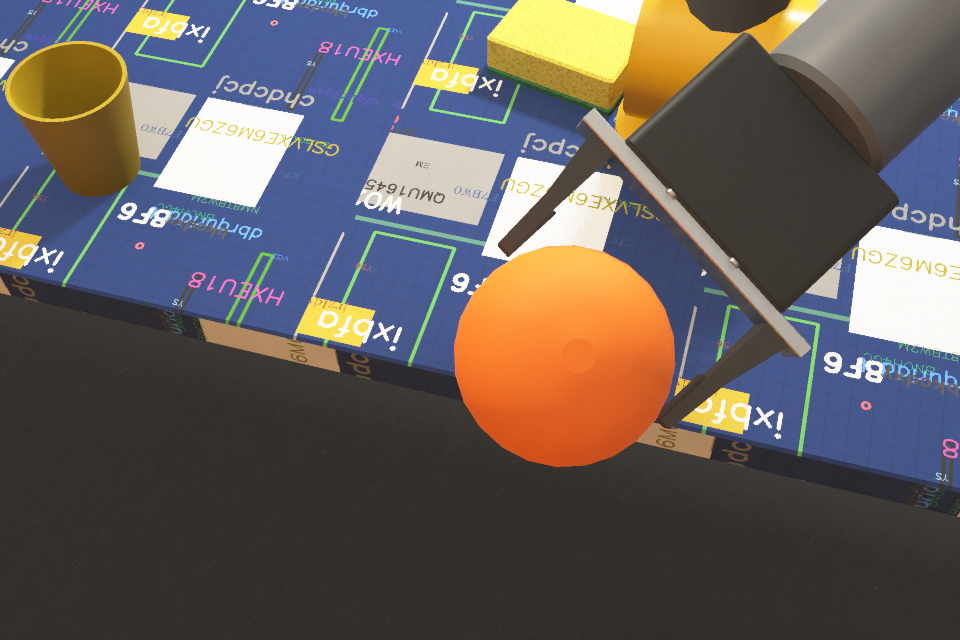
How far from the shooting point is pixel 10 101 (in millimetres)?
756

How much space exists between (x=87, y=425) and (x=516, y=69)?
92.9cm

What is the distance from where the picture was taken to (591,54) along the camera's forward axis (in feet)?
2.773

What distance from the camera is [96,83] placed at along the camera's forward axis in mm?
811

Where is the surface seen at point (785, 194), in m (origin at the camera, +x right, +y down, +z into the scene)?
(0.111, -0.046, 0.421)

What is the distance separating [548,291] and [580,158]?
0.197 feet

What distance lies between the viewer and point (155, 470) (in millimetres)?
1498

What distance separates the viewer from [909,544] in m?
1.416

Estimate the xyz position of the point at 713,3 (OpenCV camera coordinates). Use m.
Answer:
(0.142, -0.192, 0.704)

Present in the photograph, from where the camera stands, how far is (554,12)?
2.869 ft

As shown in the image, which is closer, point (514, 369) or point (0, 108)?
point (514, 369)

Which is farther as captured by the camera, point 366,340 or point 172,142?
point 172,142

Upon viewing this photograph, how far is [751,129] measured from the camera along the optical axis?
0.421 metres

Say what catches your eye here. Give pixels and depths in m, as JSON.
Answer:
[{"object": "cup", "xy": [87, 139], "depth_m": 0.764}]

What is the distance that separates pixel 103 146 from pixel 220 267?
0.113 m

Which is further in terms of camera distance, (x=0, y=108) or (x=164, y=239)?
(x=0, y=108)

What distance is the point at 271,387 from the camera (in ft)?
5.156

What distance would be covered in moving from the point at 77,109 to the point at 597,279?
0.555 metres
